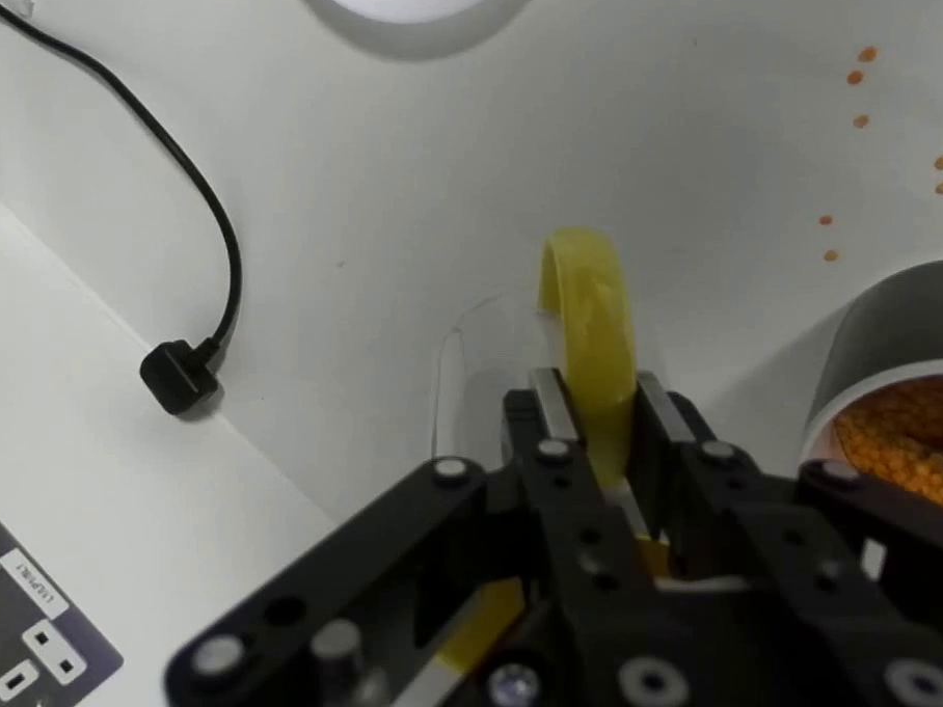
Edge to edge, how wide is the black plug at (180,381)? 0.058 m, roughly.
